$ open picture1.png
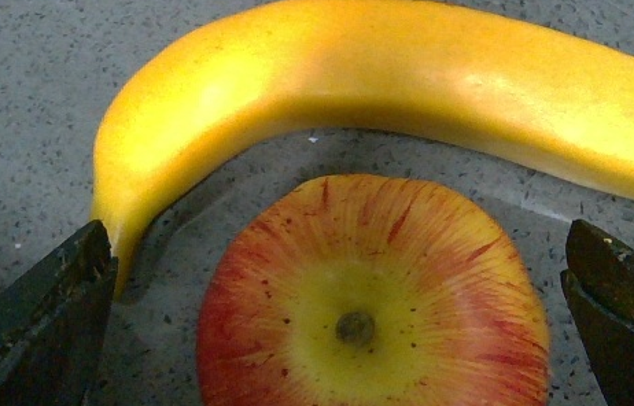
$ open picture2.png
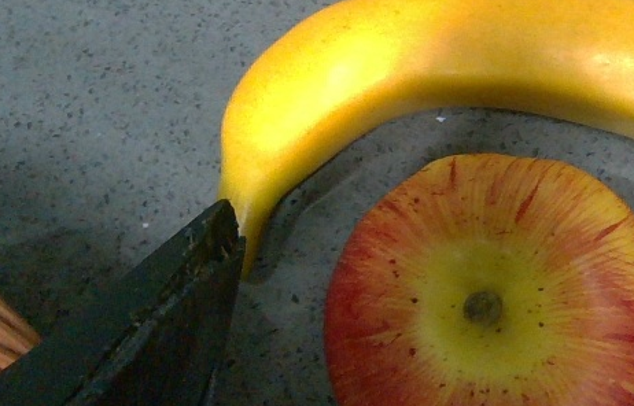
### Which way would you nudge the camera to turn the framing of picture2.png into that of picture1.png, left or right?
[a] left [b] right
b

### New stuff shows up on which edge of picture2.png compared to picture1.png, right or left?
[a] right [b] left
b

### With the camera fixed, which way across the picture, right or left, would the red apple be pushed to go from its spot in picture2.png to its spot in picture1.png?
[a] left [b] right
a

